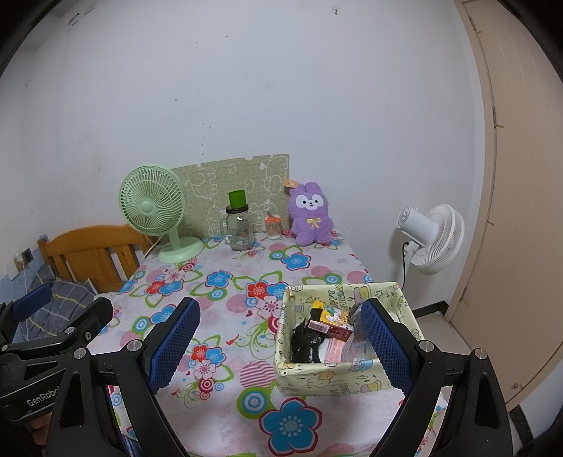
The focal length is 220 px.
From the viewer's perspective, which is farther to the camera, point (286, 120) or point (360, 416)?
point (286, 120)

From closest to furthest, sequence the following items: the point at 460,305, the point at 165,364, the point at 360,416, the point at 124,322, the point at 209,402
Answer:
1. the point at 165,364
2. the point at 360,416
3. the point at 209,402
4. the point at 124,322
5. the point at 460,305

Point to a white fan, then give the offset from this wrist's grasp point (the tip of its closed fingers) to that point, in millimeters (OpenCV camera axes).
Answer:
(431, 239), offset (565, -42, 539)

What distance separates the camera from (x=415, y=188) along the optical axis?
2.601ft

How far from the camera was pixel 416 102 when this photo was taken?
2.063 ft

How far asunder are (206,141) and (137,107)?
340mm

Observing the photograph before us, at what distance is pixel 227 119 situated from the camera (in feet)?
2.12

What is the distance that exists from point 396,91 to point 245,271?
2.876 feet

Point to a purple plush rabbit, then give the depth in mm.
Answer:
(310, 214), 685 mm

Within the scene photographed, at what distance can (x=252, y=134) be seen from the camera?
0.68 metres

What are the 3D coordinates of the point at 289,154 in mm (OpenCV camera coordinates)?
(33, -301, 718)

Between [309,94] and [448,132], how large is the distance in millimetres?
680

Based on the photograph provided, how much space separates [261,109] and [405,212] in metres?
0.64

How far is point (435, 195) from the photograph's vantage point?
81.0 centimetres

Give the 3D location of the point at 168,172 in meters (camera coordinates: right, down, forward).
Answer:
(-0.302, -0.187, 0.515)

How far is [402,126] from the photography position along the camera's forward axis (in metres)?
0.68

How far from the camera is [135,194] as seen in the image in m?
0.50

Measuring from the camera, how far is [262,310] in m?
0.44

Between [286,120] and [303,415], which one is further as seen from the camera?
[286,120]

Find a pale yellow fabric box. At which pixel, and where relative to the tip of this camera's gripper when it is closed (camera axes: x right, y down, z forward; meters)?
(337, 378), offset (0.070, 0.132, 0.092)
